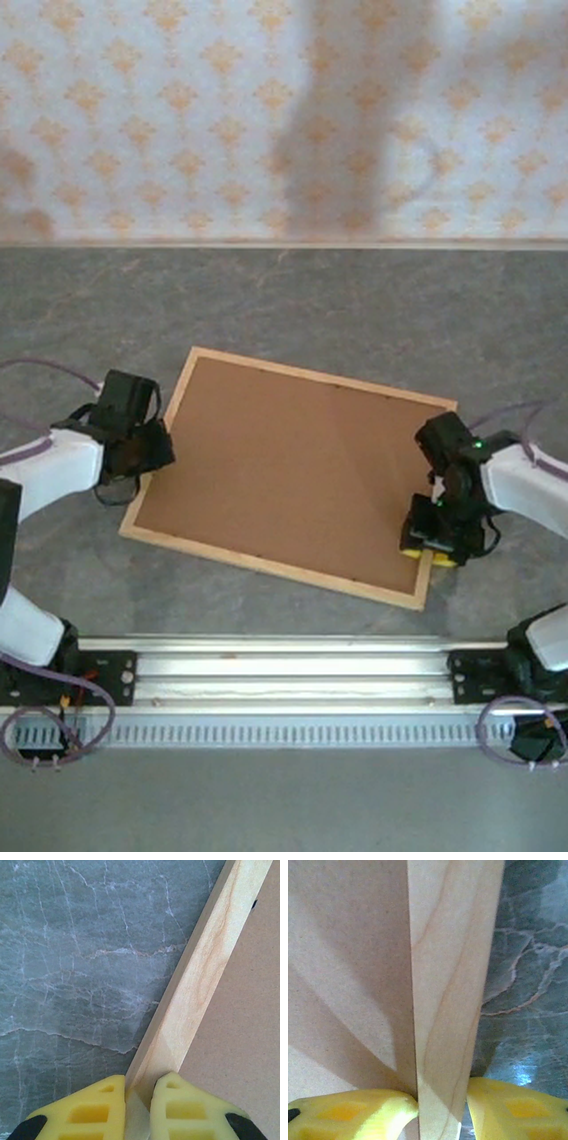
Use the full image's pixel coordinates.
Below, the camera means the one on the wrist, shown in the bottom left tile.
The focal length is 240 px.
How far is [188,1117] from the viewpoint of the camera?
7.0cm

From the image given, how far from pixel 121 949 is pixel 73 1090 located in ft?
0.207

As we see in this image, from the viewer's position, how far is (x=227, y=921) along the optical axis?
0.313 ft

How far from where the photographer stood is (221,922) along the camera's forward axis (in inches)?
3.71

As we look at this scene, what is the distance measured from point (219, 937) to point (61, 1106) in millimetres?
83

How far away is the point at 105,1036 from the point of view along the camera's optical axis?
0.102 metres

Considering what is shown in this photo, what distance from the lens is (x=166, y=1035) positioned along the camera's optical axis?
0.091m

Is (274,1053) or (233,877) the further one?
(274,1053)

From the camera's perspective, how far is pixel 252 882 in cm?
9.8

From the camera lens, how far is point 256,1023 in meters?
0.113

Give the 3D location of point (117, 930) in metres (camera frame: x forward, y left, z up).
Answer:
(0.103, 0.010, 0.030)

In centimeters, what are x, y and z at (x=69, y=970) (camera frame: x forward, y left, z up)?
(9.9, 3.0, 1.2)

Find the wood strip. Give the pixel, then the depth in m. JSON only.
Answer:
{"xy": [208, 970], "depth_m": 0.095}

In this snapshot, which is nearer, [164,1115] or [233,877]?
[164,1115]

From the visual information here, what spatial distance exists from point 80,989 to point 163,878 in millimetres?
62

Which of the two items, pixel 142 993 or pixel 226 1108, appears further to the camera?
pixel 142 993

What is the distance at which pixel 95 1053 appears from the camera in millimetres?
101

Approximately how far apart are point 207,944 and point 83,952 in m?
0.051
